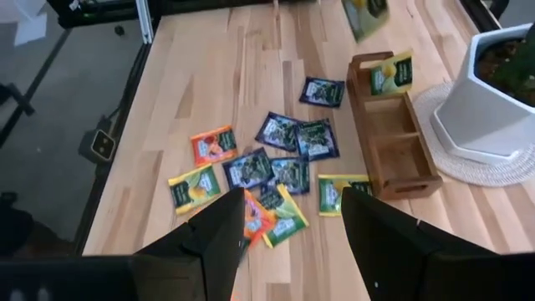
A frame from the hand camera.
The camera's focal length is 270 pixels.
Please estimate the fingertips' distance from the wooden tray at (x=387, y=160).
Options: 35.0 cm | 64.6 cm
35.0 cm
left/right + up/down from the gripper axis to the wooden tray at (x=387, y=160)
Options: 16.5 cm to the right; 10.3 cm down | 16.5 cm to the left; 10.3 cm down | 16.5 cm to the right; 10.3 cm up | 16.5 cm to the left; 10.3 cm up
16.5 cm to the right; 10.3 cm down
